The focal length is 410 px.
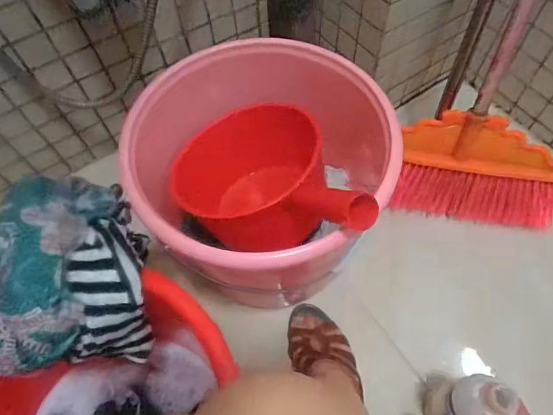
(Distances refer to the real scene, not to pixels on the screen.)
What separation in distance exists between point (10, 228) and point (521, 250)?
69.9 centimetres

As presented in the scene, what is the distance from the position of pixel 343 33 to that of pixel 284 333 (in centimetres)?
51.5

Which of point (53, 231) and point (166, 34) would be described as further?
point (166, 34)

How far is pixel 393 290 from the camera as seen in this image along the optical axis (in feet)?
2.165

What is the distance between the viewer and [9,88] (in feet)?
2.022

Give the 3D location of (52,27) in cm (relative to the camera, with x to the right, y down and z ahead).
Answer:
(-33.0, -26.4, 60.4)

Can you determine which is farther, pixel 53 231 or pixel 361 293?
pixel 361 293

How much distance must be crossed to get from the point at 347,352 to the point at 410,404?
0.118 metres

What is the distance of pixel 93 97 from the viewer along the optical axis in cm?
72.0

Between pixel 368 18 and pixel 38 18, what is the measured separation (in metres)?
0.484

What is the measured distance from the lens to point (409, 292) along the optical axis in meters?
0.658

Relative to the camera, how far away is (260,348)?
653 mm

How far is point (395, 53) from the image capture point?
26.62 inches

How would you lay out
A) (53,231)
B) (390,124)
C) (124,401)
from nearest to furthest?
1. (53,231)
2. (390,124)
3. (124,401)

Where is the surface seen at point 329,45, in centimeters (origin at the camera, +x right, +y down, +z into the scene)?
(9.7, -29.4, 74.7)

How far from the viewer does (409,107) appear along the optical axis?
2.842 feet

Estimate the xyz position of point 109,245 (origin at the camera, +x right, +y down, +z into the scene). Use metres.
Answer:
(-0.151, 0.035, 0.371)

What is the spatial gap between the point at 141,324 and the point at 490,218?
0.584 metres

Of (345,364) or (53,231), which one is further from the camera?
(345,364)

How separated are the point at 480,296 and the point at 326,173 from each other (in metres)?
0.311

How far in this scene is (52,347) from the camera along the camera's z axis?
1.068 feet

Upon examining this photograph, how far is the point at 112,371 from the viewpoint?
1.804 ft

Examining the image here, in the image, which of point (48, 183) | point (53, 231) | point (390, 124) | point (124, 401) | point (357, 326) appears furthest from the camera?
point (357, 326)
